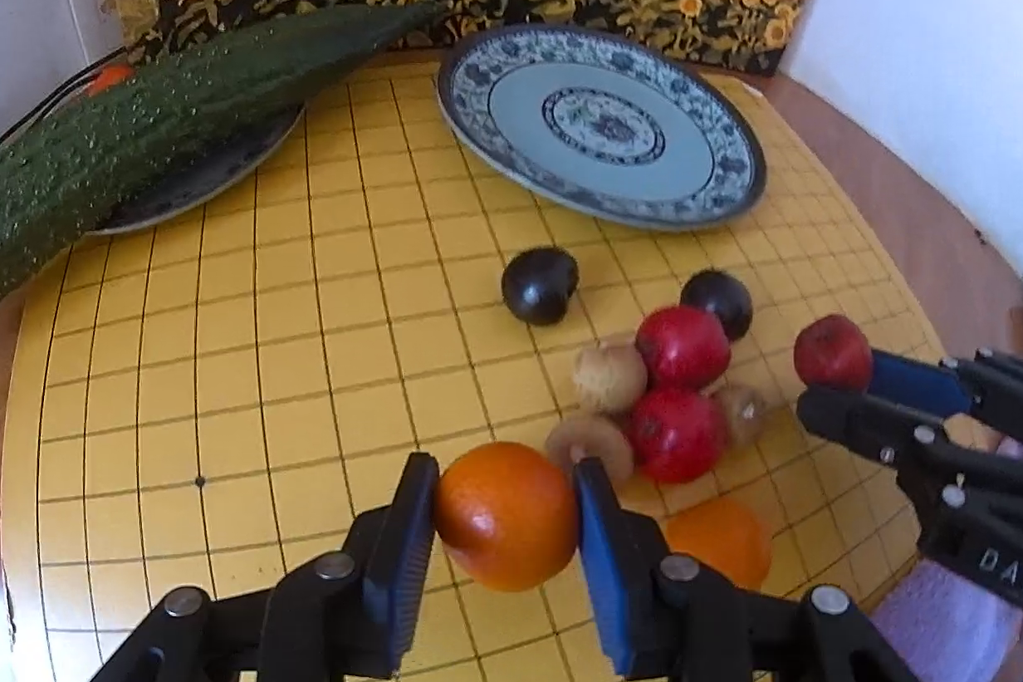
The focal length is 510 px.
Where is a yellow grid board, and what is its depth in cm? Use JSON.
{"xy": [311, 328], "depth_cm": 16.7}
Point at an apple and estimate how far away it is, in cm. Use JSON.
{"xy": [833, 354], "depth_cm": 14.2}
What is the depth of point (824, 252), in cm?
23.7
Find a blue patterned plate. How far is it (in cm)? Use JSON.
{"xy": [588, 118], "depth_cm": 24.8}
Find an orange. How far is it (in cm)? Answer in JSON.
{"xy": [505, 507], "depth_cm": 9.9}
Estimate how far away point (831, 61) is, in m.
0.341
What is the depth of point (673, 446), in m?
0.138
